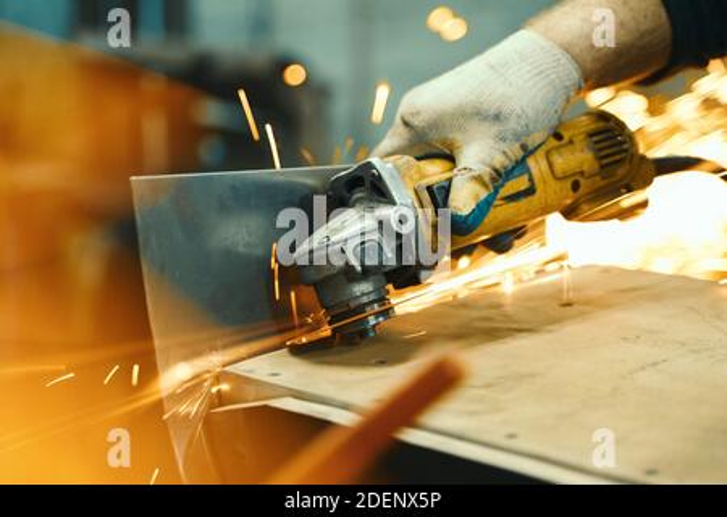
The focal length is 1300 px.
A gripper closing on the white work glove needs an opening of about 8.9 cm.
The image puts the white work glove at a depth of 102.9 cm.
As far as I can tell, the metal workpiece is 98.0 cm from the camera.
